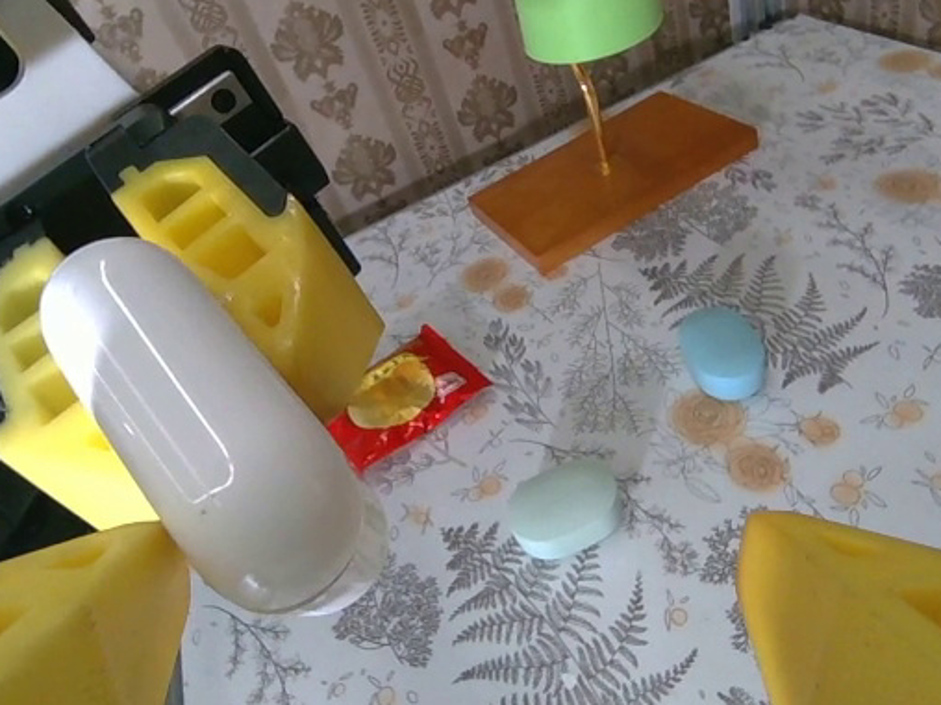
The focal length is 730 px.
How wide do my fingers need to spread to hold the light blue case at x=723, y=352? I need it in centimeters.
around 4.3 cm

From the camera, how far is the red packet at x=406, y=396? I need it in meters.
around 0.469 m

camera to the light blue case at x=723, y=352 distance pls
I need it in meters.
around 0.404 m

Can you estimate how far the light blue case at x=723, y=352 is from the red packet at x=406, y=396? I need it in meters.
around 0.196 m

